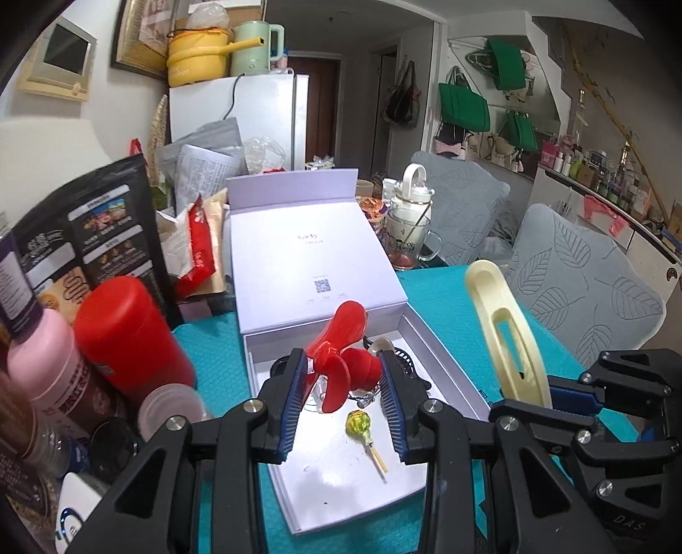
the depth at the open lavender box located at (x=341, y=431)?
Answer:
26 cm
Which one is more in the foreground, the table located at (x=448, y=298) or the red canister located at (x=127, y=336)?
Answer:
The red canister
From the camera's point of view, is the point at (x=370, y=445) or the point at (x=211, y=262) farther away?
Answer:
The point at (x=211, y=262)
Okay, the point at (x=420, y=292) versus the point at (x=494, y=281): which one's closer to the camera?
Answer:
The point at (x=494, y=281)
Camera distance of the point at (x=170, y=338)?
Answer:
24 cm
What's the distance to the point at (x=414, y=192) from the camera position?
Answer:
53 cm
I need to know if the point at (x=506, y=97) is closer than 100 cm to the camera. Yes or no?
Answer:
No
